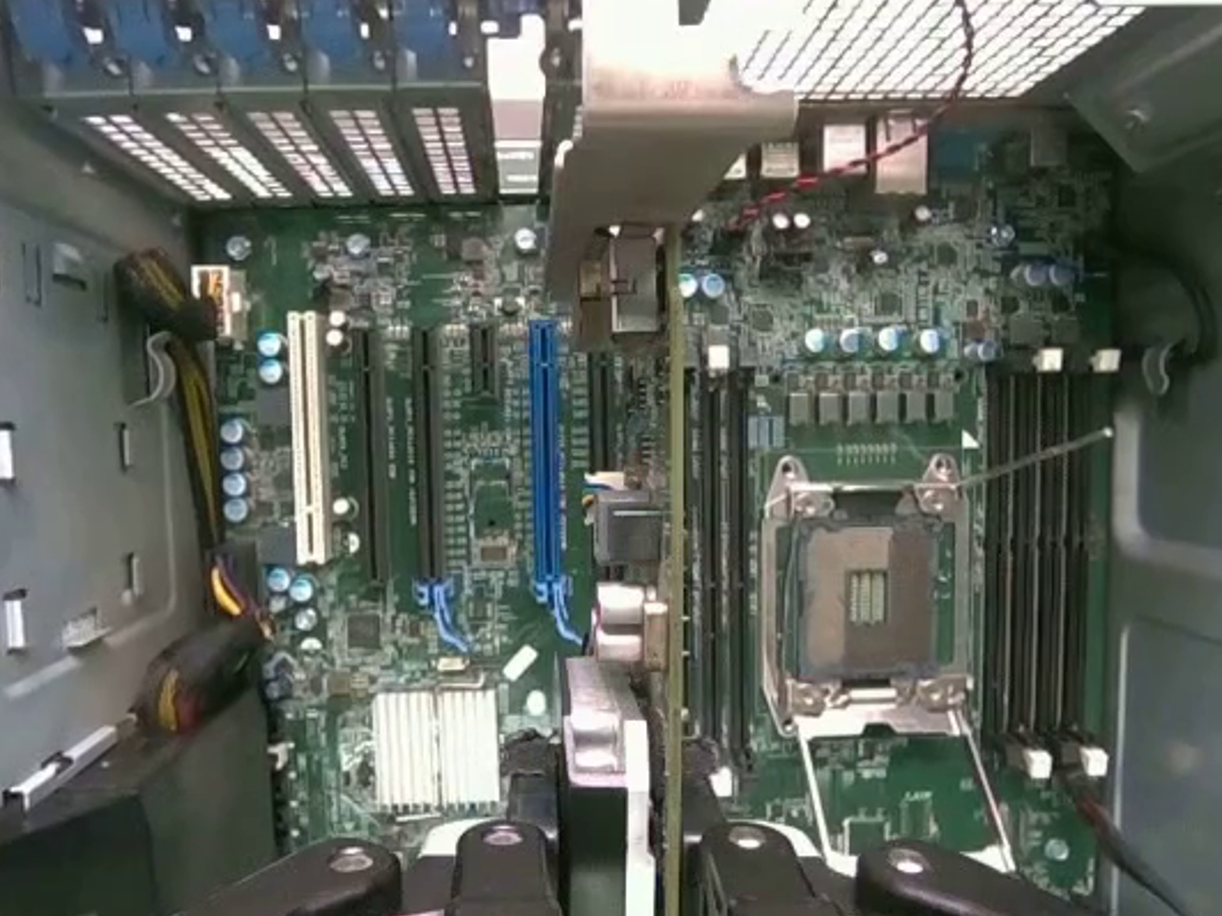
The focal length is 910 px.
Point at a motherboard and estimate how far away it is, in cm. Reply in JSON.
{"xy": [429, 456], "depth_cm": 31.9}
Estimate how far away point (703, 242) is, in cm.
31.9
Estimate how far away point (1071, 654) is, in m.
0.328
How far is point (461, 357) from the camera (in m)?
0.320
